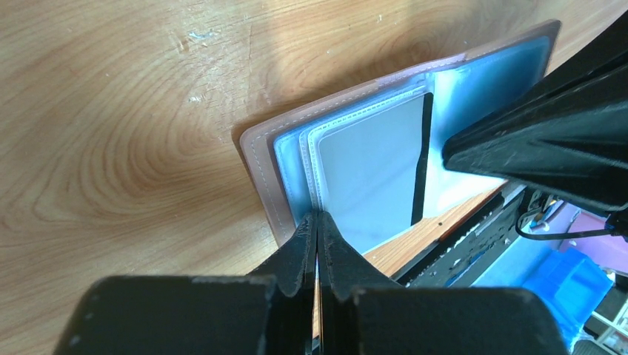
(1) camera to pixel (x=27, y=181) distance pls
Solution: 83 mm
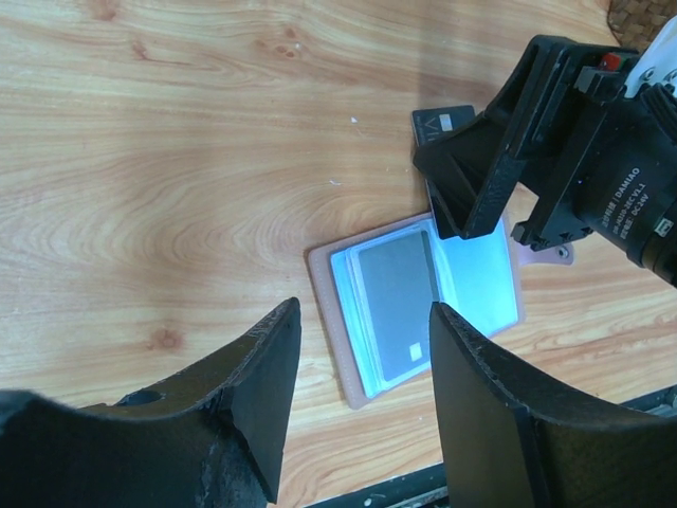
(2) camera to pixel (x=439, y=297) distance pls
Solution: 301 mm
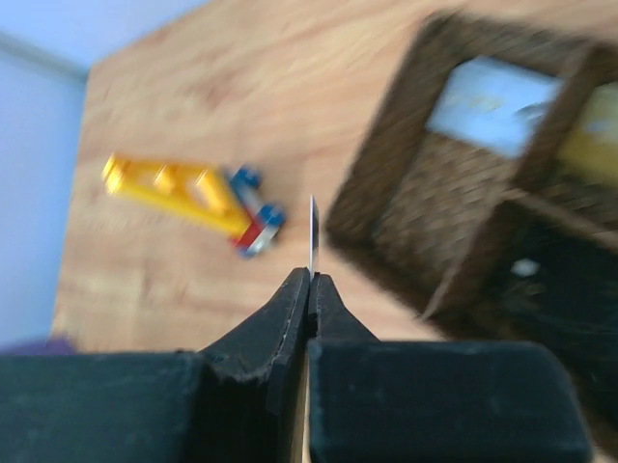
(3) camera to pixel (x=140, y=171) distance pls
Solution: 368 mm
